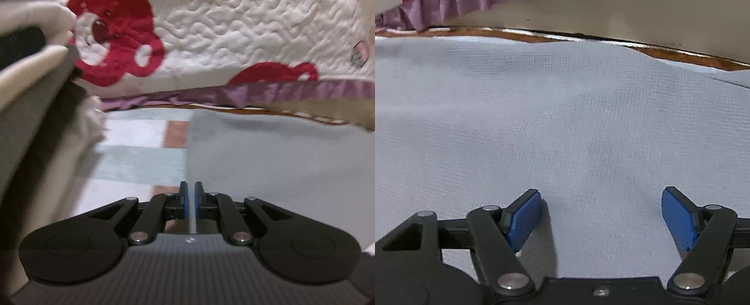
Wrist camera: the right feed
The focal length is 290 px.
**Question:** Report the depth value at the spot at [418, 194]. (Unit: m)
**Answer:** About 0.185 m.

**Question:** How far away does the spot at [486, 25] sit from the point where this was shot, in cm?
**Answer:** Its depth is about 32.5 cm.

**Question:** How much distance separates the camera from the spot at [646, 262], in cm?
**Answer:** Somewhere near 13.6 cm.

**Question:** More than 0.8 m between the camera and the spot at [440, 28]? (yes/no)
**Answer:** No

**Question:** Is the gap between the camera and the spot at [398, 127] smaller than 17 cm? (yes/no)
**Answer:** No

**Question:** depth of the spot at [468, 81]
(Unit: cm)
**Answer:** I'd say 26.5 cm.

